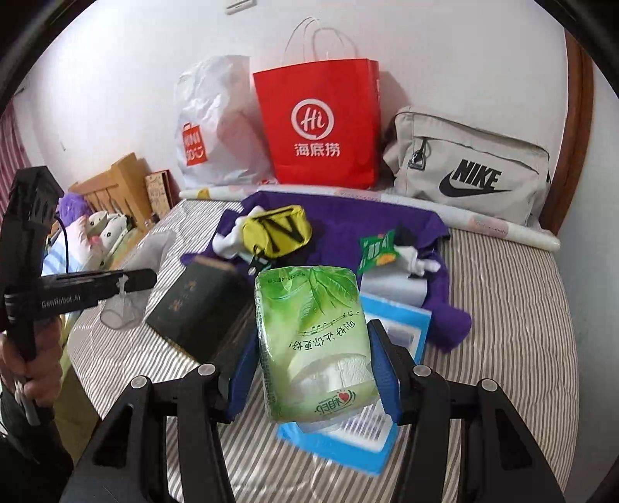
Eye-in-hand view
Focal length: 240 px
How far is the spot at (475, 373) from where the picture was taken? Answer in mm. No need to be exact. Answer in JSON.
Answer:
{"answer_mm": 205}
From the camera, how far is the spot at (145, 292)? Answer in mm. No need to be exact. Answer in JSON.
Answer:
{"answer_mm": 172}
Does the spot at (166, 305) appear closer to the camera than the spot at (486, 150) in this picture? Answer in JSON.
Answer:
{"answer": true}
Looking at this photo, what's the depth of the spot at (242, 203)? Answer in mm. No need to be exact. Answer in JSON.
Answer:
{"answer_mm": 459}
